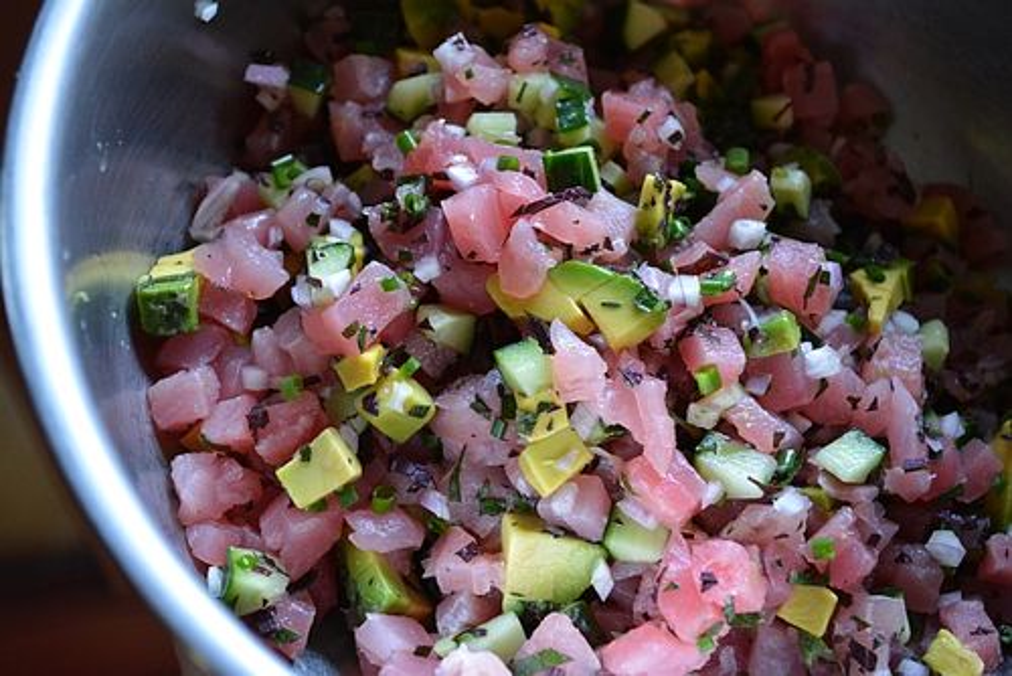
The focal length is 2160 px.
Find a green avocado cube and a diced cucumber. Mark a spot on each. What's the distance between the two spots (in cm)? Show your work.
Green avocado cube: at (543, 563), depth ≈ 30.5 cm
Diced cucumber: at (488, 638), depth ≈ 30.1 cm
Offset across the image ≈ 1.3 cm
Depth offset = 30.5 - 30.1 = 0.4 cm
Total distance = sqrt(offset across the image^2 + depth offset^2) = sqrt(1.3^2 + 0.4^2) = 1.4 cm
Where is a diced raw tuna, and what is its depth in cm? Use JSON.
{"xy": [357, 312], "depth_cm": 31.2}
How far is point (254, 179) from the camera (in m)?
0.339
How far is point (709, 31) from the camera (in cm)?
37.0
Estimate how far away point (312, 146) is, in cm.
35.1
